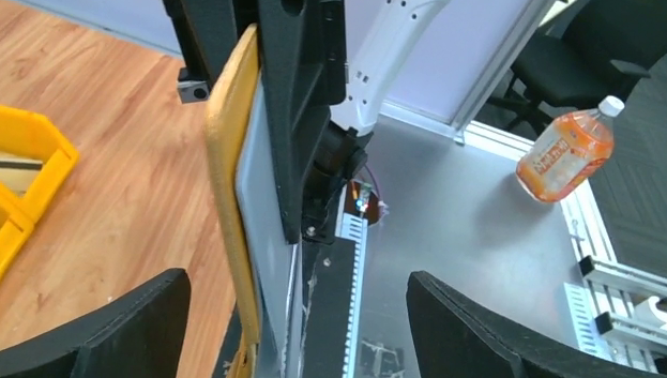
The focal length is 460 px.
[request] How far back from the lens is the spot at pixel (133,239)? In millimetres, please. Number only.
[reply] 558
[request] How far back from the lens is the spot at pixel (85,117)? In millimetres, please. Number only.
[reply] 665
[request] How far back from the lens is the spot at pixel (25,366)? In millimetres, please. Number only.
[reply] 62
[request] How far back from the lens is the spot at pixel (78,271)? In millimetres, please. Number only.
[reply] 507
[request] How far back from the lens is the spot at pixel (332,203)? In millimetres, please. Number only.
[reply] 708
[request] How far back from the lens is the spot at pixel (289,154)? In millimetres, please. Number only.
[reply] 158
